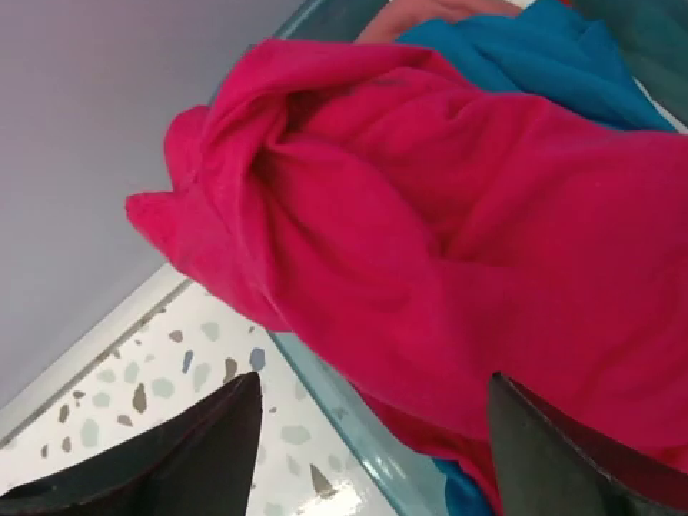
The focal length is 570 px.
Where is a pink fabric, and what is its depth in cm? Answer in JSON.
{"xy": [446, 233], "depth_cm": 23.1}
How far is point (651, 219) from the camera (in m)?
0.214
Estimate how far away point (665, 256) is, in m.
0.215
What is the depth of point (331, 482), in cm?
35.3
